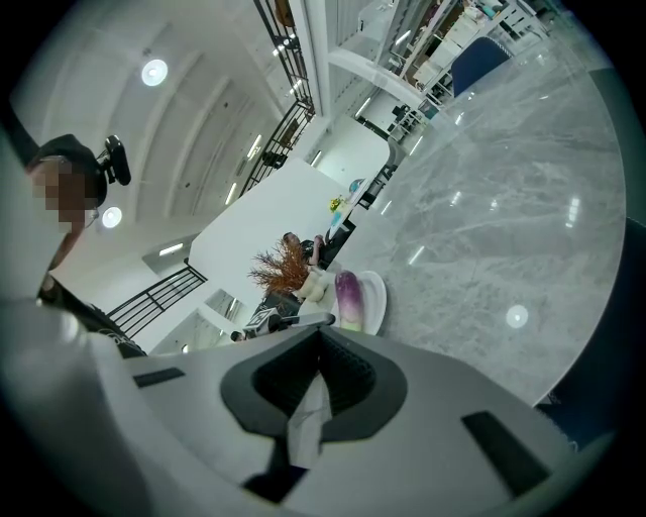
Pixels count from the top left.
depth of the spot at pixel (356, 127)	4.51 m
3D dist the spot at pixel (236, 179) to the spot at pixel (235, 179)	0.06 m
straight-line distance the spot at pixel (327, 135) to the spot at pixel (219, 139)	4.19 m
farther from viewpoint the spot at pixel (219, 139) vs the spot at pixel (236, 179)	the spot at pixel (236, 179)
more remote of the spot at pixel (235, 179) and the spot at pixel (455, 223)	the spot at pixel (235, 179)
sensor-to-spot at pixel (327, 135) distance	4.69 m
depth of the spot at pixel (336, 244)	1.88 m
